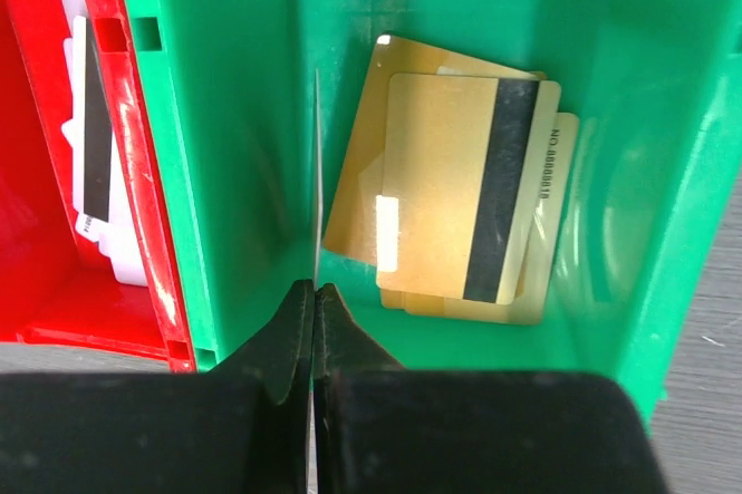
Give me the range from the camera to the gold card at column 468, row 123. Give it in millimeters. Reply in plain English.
The camera sees the gold card at column 468, row 123 at a depth of 158 millimeters.

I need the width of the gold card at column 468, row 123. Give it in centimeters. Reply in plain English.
The width across the gold card at column 468, row 123 works out to 5.3 centimeters.

